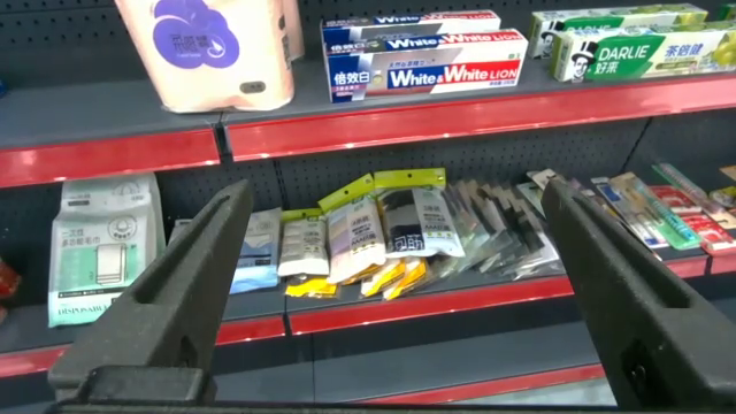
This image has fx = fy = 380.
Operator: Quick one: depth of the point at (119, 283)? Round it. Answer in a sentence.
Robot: It's 70 cm away.
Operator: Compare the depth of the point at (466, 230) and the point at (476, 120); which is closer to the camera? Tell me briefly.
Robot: The point at (476, 120), it seems.
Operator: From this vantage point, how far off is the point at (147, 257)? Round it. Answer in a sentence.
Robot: That's 71 cm.
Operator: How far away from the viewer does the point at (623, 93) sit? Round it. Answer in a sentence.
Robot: I'd say 44 cm.
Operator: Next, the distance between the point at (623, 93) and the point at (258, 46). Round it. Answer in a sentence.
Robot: I get 42 cm.
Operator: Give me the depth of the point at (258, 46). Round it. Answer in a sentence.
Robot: That's 38 cm.
